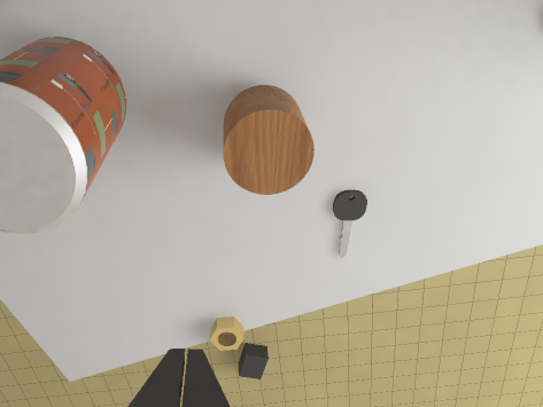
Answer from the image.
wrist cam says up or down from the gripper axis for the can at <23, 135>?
up
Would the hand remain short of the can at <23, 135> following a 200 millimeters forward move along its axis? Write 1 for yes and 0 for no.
0
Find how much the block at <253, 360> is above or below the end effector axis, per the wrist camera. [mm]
down by 216 millimeters
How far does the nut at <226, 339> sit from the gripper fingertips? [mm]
roughly 292 millimeters
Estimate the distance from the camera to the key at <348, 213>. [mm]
roughly 343 millimeters
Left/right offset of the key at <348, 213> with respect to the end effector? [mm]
right by 98 millimeters
